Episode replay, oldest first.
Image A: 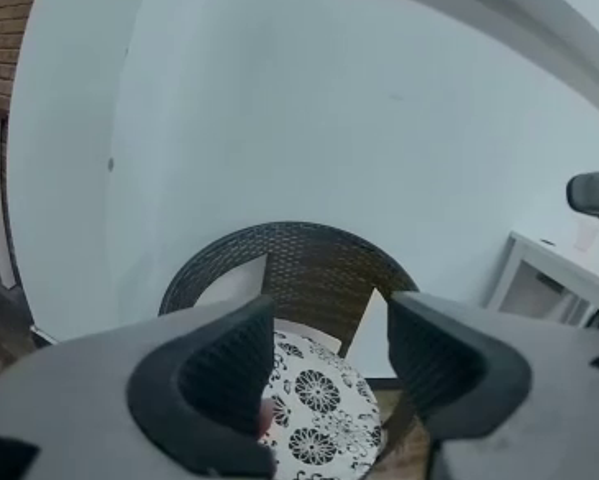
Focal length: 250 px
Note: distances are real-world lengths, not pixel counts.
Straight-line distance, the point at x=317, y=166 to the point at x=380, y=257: 10.7 inches.
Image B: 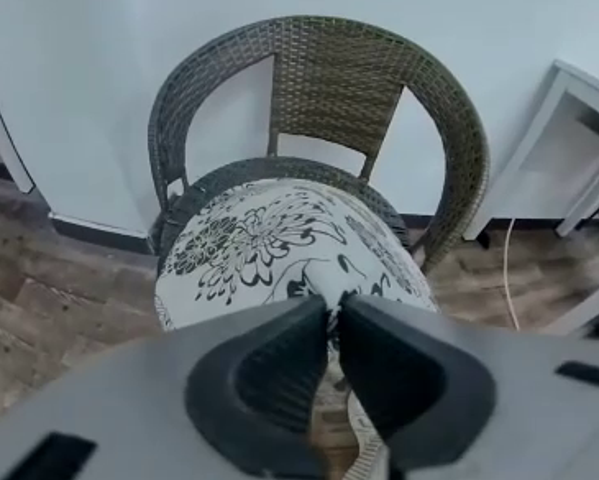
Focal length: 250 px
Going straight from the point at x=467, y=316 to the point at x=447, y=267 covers 7.4 inches.
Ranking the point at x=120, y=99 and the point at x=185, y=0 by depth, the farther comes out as the point at x=120, y=99.
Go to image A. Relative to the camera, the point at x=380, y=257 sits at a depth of 23.4 inches.
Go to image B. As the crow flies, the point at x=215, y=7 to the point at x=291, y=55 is 8.0 inches.
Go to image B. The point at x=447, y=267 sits 33.1 inches from the camera.
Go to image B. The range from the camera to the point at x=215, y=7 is 14.3 inches.
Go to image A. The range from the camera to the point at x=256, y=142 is 22.6 inches.
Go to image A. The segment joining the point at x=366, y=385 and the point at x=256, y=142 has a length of 25.1 inches.
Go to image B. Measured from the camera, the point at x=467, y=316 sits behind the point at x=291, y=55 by 14.0 inches.
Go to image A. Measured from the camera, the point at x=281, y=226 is 24.9 inches away.
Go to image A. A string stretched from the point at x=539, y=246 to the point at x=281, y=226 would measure 31.0 inches.
